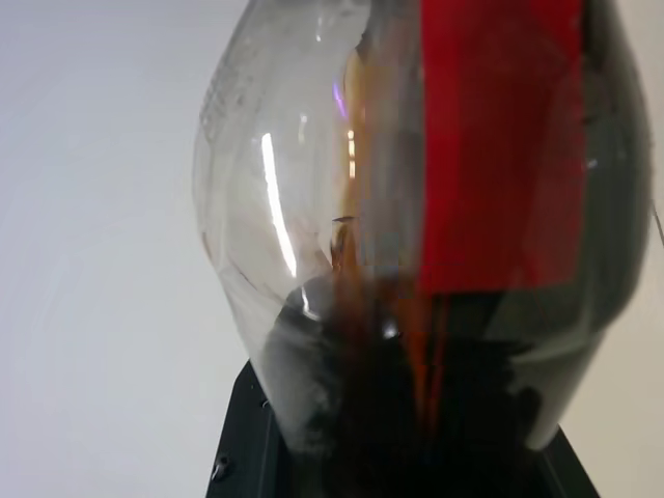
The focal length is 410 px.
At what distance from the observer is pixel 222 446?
6.7cm

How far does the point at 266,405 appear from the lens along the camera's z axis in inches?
2.80

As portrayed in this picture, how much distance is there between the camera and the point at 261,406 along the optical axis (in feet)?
0.233

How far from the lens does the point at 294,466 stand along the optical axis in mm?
65
